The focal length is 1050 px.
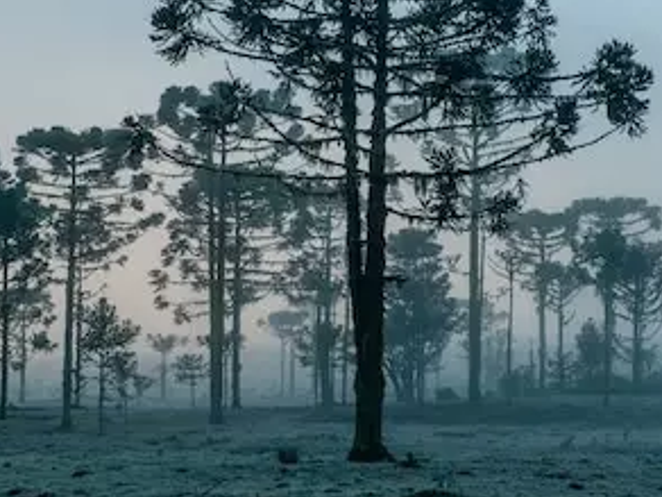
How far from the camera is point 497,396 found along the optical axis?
67768mm

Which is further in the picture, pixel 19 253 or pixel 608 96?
pixel 19 253

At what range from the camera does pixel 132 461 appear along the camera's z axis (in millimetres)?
29016

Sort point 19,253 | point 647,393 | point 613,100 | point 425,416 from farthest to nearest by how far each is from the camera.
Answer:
point 647,393 > point 425,416 > point 19,253 > point 613,100

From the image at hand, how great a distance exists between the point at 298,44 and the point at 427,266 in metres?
43.3

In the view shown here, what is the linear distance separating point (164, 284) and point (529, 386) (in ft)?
88.9

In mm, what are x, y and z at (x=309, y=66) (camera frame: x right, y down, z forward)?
(-494, -4162, 23865)

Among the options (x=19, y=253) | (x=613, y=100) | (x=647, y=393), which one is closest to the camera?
(x=613, y=100)

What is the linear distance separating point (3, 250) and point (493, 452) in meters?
22.2

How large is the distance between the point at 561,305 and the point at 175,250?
29508 millimetres

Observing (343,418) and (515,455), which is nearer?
(515,455)

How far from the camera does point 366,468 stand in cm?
2165

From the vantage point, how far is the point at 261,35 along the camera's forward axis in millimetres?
23401

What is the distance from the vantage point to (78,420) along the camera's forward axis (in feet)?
189

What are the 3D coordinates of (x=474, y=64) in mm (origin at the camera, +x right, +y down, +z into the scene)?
(3234, -4141, 23622)

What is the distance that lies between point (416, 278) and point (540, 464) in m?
42.2

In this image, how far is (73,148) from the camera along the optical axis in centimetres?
5143

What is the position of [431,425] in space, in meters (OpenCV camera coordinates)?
(4.81, 8.45, 51.52)

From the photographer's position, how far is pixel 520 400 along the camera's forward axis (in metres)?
60.3

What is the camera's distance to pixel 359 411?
77.7 ft

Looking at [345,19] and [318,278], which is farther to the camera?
[318,278]

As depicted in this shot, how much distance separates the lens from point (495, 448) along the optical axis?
33.7 m

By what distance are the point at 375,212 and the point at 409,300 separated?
1600 inches
